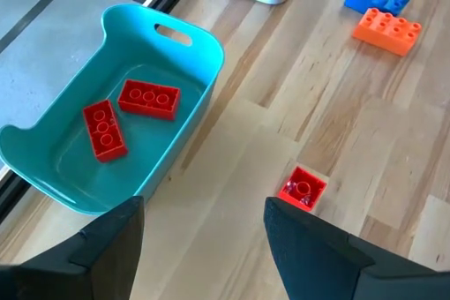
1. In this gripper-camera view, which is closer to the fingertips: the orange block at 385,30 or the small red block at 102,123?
The small red block
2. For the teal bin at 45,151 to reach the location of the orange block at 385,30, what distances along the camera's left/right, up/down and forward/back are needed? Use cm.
Right 38.2 cm, up 14.3 cm and forward 3.1 cm
